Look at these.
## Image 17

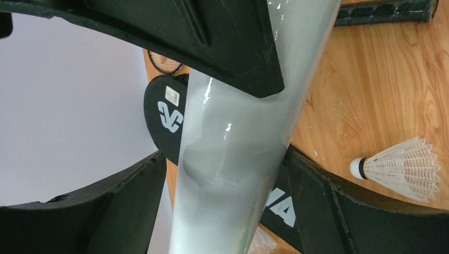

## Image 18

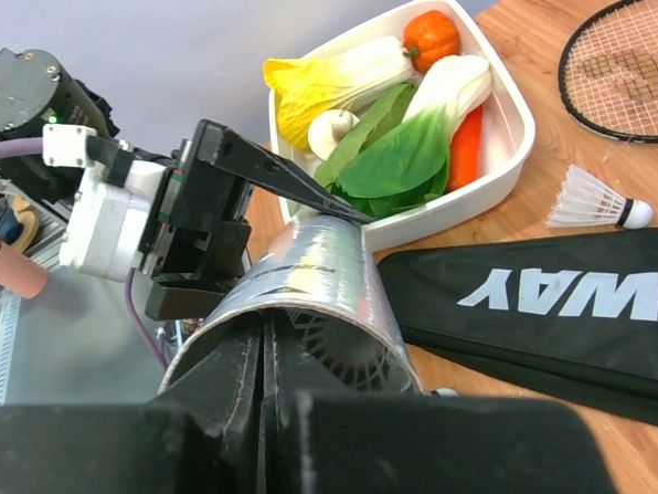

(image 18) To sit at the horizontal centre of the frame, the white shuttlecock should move left.
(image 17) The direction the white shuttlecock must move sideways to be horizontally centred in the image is left.
